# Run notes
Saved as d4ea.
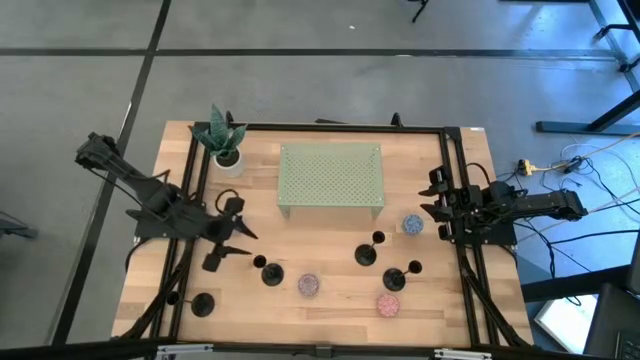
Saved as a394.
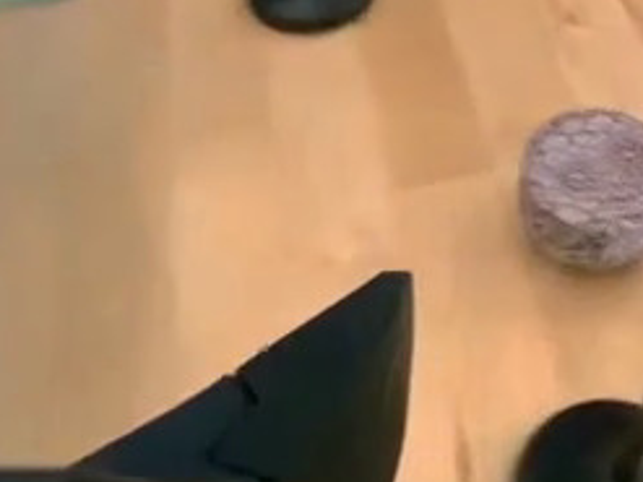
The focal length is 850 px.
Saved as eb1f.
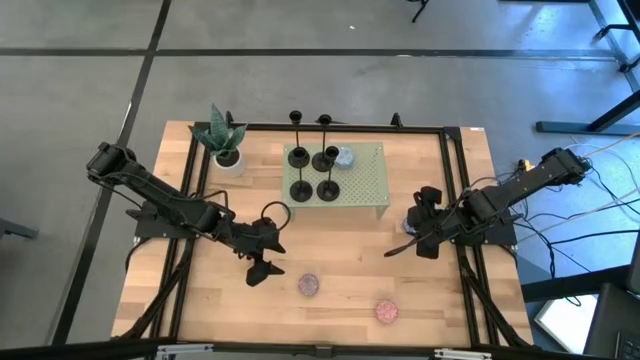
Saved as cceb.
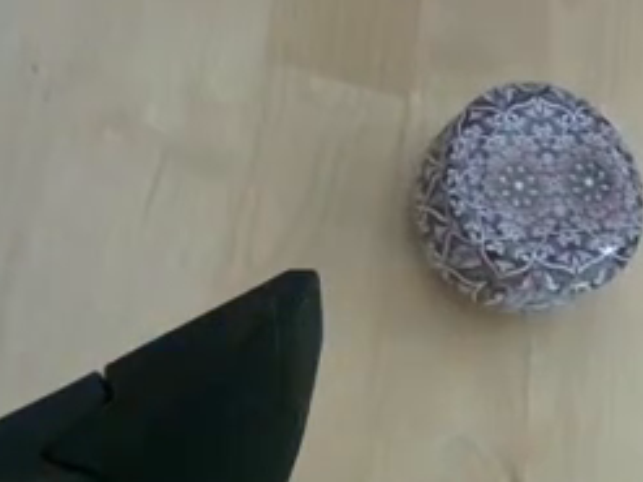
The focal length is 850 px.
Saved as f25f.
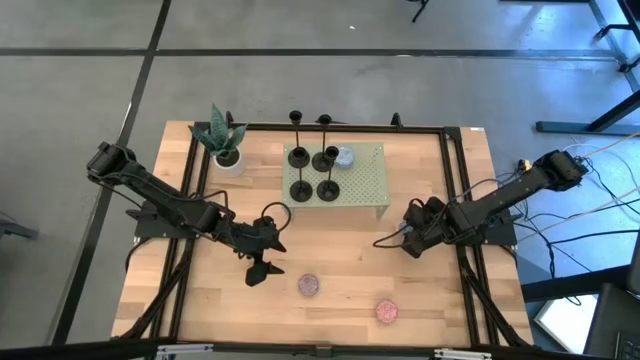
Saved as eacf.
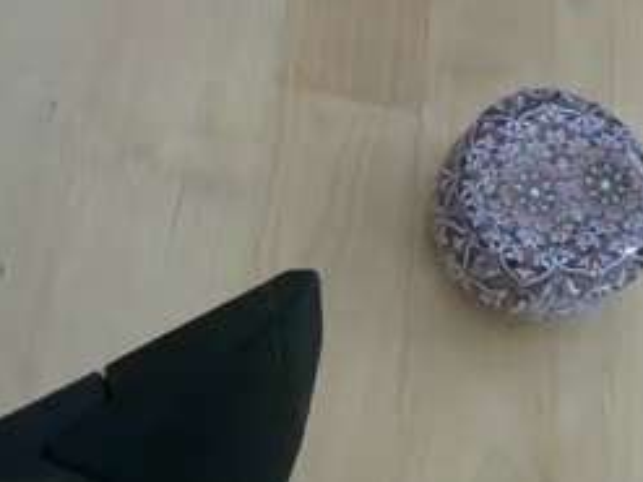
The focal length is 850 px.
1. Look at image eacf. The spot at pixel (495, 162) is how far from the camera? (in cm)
22.5 cm.
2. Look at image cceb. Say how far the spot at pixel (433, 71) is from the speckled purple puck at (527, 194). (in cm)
7.0 cm.
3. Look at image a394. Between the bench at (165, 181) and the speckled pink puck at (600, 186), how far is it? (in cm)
19.4 cm.
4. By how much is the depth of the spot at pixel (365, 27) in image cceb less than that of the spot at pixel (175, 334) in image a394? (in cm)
7.8 cm.
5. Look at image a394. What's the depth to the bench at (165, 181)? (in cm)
39.7 cm.
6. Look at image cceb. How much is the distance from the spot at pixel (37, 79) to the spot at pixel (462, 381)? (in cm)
14.4 cm.
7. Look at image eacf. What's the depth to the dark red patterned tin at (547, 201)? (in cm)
22.4 cm.
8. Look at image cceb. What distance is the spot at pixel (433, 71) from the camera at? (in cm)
27.5 cm.
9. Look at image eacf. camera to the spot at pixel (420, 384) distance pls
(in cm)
24.2 cm.
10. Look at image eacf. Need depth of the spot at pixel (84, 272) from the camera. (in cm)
23.6 cm.
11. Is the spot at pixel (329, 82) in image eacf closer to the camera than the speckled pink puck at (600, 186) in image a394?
Yes.
